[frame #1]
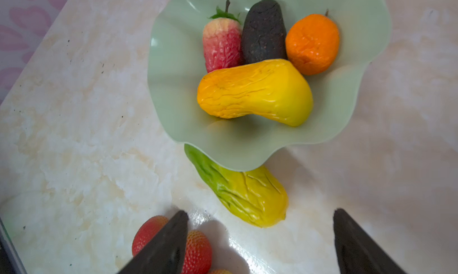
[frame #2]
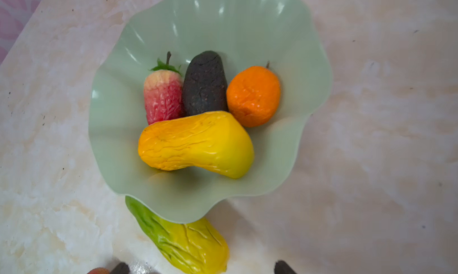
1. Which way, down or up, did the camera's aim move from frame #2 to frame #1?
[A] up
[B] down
[B]
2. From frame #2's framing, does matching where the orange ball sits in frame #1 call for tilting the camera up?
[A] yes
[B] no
[B]
